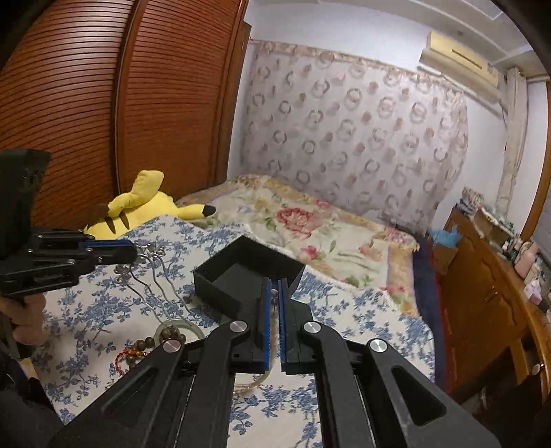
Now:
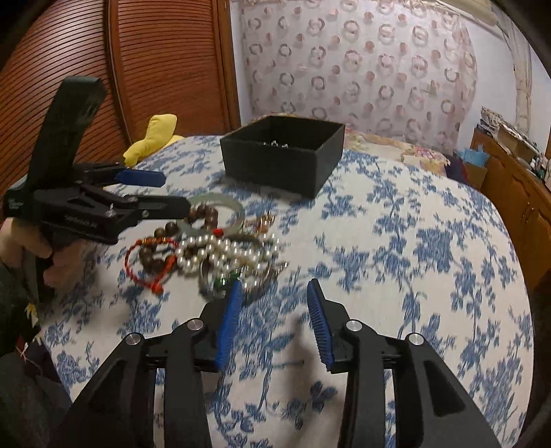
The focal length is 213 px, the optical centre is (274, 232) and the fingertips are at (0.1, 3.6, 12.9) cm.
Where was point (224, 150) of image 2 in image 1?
[194, 278]
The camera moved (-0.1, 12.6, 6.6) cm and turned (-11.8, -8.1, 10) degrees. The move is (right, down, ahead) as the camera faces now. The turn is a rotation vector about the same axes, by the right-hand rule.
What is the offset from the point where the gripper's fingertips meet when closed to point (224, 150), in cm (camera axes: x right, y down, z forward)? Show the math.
Same point in image 1: (194, 278)
Lens distortion: too large to triangulate
Estimated depth ≈ 25.0 cm
Right of the camera ≈ -6.4 cm
Down from the camera ≈ -10.4 cm
Offset = (right, down, depth) - fingertips = (-6.4, -10.4, 25.0) - (0.1, 3.6, 12.9) = (-6.5, -14.0, 12.1) cm
Would the fingertips close on that exact spot? no
